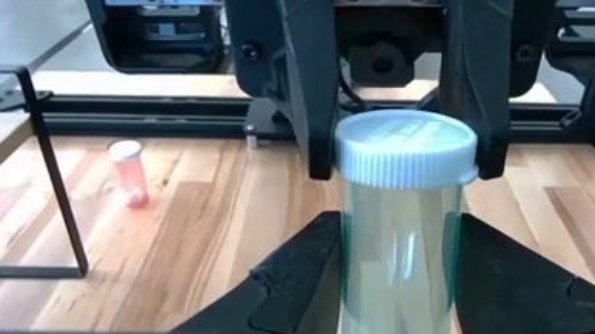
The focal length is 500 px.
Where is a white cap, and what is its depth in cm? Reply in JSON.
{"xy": [405, 148], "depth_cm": 9.1}
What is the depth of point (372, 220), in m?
0.093
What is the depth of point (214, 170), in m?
0.531
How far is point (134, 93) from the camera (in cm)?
66.4
